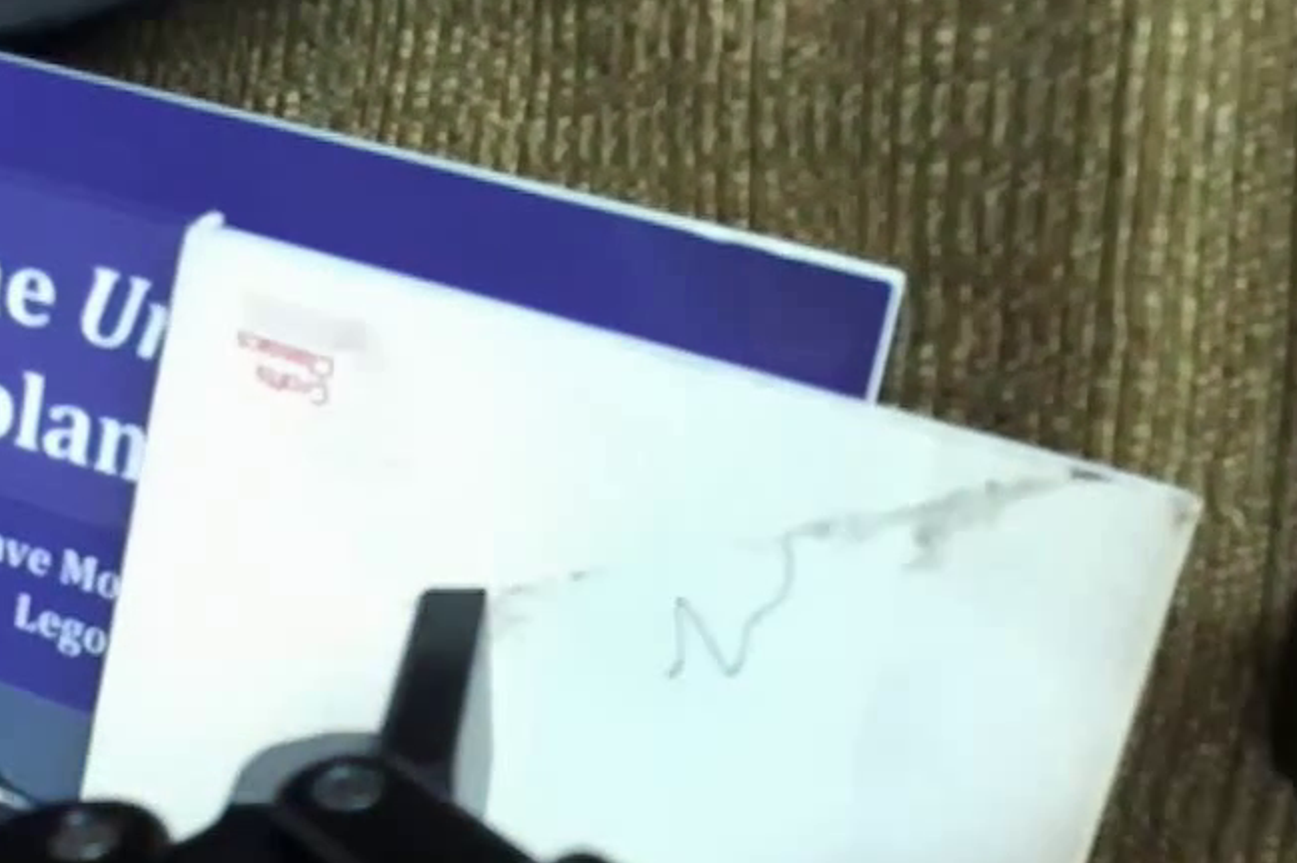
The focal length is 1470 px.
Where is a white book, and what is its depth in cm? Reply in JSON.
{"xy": [834, 596], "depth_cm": 17.0}
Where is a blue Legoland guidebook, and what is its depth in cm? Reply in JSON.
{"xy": [6, 180], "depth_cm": 20.0}
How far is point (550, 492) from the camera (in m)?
0.18
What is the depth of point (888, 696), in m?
0.17
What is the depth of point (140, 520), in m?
0.20
